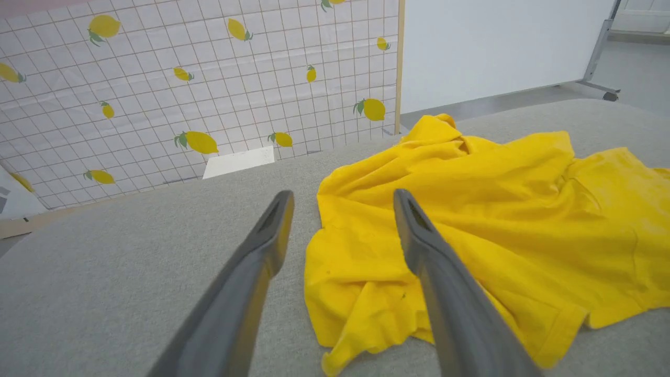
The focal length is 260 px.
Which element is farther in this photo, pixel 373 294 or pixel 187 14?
pixel 187 14

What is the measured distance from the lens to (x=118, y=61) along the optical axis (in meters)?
0.634

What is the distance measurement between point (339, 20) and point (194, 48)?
1.312 ft

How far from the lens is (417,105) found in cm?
111.9

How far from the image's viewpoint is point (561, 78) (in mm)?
1227

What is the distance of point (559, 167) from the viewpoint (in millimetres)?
239

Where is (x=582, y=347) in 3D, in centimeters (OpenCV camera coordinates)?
(16.1, 10.8, 15.2)

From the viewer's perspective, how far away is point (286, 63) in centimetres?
74.1

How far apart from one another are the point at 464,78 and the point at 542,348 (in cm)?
118.3

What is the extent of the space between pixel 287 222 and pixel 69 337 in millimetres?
245

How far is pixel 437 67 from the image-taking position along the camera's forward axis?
1040 mm

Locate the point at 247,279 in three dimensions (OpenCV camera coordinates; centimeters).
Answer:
(-2.2, 2.6, 6.6)

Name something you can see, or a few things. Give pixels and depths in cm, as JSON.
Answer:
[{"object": "small white block", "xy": [238, 162], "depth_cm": 81.6}]

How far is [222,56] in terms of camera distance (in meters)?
0.691

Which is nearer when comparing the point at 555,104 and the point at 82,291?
the point at 82,291

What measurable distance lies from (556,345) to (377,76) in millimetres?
809

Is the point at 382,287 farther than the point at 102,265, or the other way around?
the point at 102,265

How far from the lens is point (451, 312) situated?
0.061m
